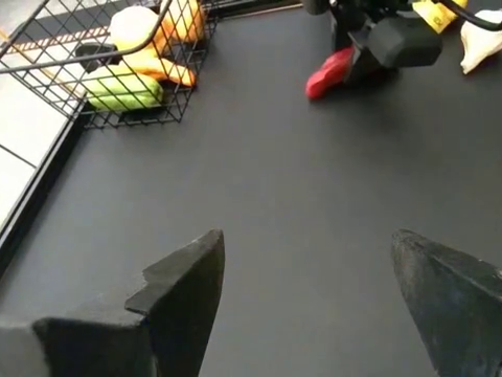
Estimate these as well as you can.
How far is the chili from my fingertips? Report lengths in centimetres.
Looks like 32 cm.
